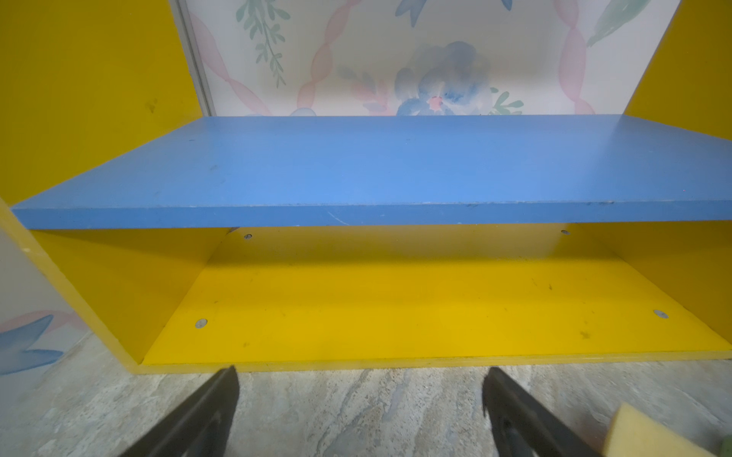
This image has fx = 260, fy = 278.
- Measure how far the spot at column 284, row 276 and the spot at column 261, row 325 are from each other. I need it in centimetres.
- Straight line: 6.0 cm.
- How far does the spot at column 284, row 276 lie from the point of view of this shot? I need it in centimetres.
- Approximately 28.2 cm.
- Guess how far the spot at column 242, row 408 is from the lens. I need it in centimetres.
- It's about 18.8 cm away.
- Looking at this photo, is the spot at column 261, row 325 or the spot at column 413, row 267 farther from where the picture was taken?
- The spot at column 413, row 267.
- the depth at the spot at column 76, row 239? I need it in centimetres.
- About 15.4 cm.
- What's the z-distance of the spot at column 160, row 196 from the camera? I need it in centimetres.
- Approximately 13.8 cm.
- What's the depth of the spot at column 179, row 185 in this frame? I need it in centimetres.
- It's 14.8 cm away.
